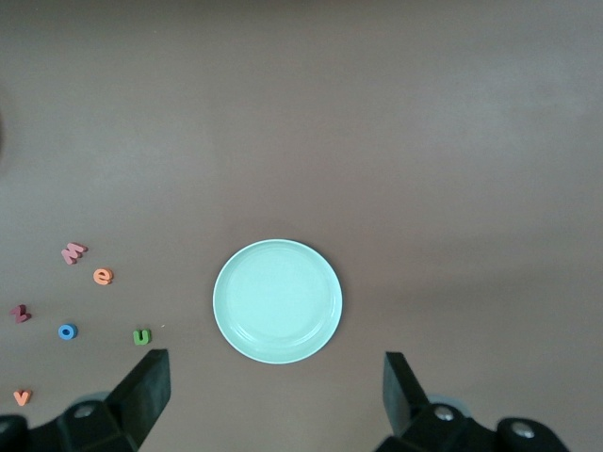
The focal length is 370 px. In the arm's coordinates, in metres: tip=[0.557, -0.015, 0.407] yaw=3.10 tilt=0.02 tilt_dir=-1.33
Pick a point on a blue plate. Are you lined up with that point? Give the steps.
Blue plate: at (277, 291)
Where the gripper would land: (295, 243)
Error right in the image ≈ -0.030 m
Error up in the image ≈ -0.078 m
Image right, in the arm's axes = (cos(yaw), sin(yaw)) = (cos(3.10), sin(3.10)) = (-0.999, 0.042)
Image up, in the arm's axes = (-sin(yaw), cos(yaw)) = (-0.042, -0.999)
Move = error right × image right + error up × image up = -0.030 × (-0.999, 0.042) + (-0.078) × (-0.042, -0.999) = (0.033, 0.077) m
New position = tip + move = (0.557, -0.015) + (0.033, 0.077) = (0.590, 0.062) m
Length of the move = √(0.033² + 0.077²) = 0.084 m
Lined up (within 0.02 m)? 0.084 ≥ 0.02, so no
